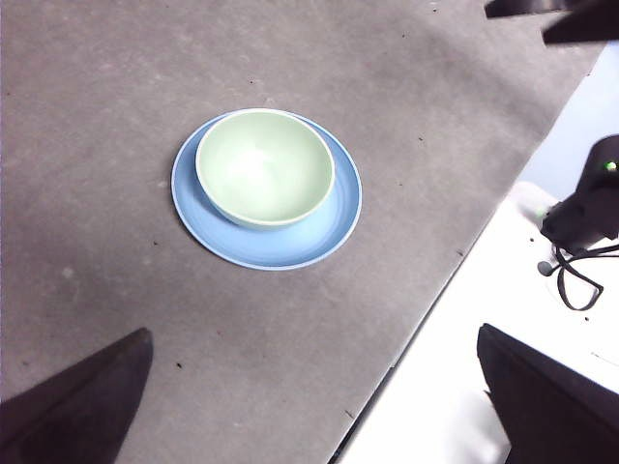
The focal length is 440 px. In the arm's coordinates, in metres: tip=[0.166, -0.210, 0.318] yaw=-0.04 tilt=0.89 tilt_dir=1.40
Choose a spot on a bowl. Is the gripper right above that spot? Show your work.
Bowl: pixel (265, 166)
Spot straight below the gripper: (264, 439)
Gap right in the image ≈ -0.015 m
Gap up in the image ≈ 0.273 m
Image right, in the arm's axes = (cos(yaw), sin(yaw)) = (cos(-0.04), sin(-0.04)) = (0.999, -0.040)
Image up, in the arm's axes = (-sin(yaw), cos(yaw)) = (0.040, 0.999)
Move = gap right × image right + gap up × image up = -0.015 × (0.999, -0.040) + 0.273 × (0.040, 0.999) = (-0.004, 0.273) m
Goal = tip + move = (0.166, -0.210) + (-0.004, 0.273) = (0.162, 0.063) m
Distance to move = √((-0.004)² + 0.273²) = 0.273 m
Lined up (within 0.02 m)? 0.273 ≥ 0.02, so no
